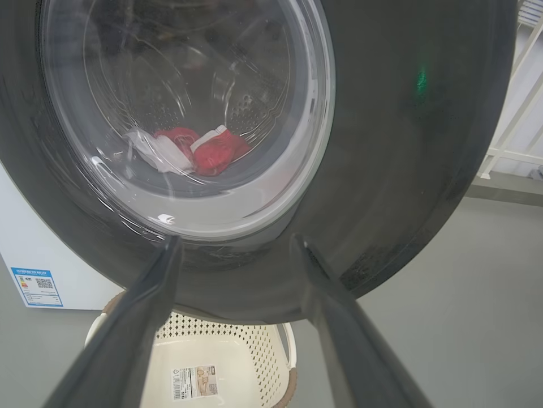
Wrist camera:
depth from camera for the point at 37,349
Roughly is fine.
0.46 meters
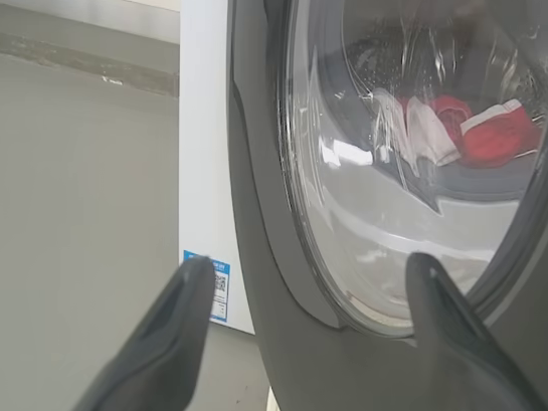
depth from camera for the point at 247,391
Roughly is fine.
0.67 meters
